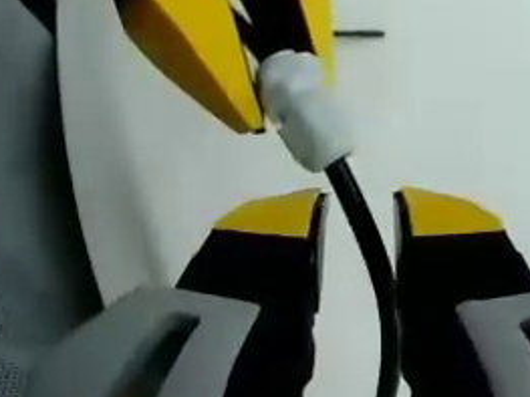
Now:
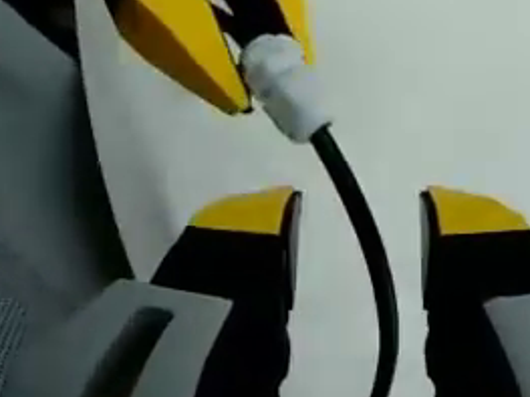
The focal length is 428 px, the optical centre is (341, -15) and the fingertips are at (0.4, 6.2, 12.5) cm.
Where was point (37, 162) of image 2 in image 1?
[1, 134]
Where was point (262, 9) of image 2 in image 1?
[287, 21]
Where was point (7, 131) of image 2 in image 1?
out of view
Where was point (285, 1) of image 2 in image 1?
[311, 15]
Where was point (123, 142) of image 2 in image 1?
[93, 124]
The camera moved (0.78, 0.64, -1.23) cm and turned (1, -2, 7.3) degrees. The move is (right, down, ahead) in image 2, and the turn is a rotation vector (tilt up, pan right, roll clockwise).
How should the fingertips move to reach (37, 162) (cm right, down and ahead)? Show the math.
Same point in image 1: (1, 134)
Lens distortion: too large to triangulate
Depth by eye ≈ 23.3 cm
Right of the camera ≈ -22.2 cm
Down from the camera ≈ 12.8 cm
Offset = (right, down, depth) − fingertips = (-22.2, 12.8, 23.3) − (0.4, 6.2, 12.5) = (-22.6, 6.6, 10.8) cm
Between the fingers? no
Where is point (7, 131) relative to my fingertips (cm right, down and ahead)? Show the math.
Same point in image 1: out of view, so can't triangulate
Depth by eye ≈ 22.0 cm
Right of the camera ≈ -23.7 cm
Down from the camera ≈ 10.3 cm
Offset = (right, down, depth) − fingertips = (-23.7, 10.3, 22.0) − (0.4, 6.2, 12.5) = (-24.1, 4.1, 9.5) cm
Between the fingers? no
